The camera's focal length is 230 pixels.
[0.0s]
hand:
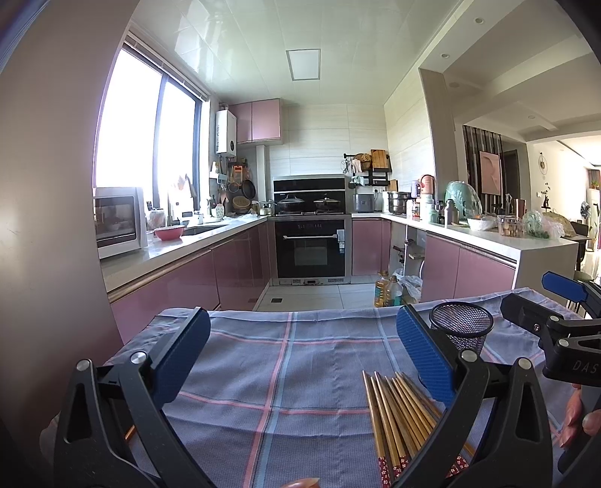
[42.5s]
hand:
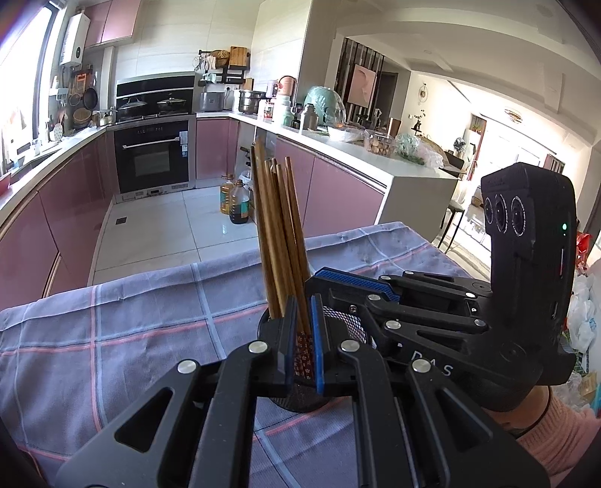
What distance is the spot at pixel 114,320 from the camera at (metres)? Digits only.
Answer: 0.22
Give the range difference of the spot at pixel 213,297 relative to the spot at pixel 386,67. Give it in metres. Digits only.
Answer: -2.83
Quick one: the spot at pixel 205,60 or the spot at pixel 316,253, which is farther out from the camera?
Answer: spot at pixel 205,60
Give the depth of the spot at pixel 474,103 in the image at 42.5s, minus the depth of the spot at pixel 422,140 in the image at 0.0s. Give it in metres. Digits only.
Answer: 1.92
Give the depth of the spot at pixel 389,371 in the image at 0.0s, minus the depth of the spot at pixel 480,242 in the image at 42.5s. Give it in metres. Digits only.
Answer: -2.73
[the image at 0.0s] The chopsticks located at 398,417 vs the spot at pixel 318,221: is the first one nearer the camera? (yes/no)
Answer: Yes.
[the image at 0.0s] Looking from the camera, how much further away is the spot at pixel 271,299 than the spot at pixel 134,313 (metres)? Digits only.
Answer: 1.71
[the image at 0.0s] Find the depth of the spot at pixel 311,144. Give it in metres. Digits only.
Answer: 2.82
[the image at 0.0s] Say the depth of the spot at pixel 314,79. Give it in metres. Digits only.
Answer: 2.03
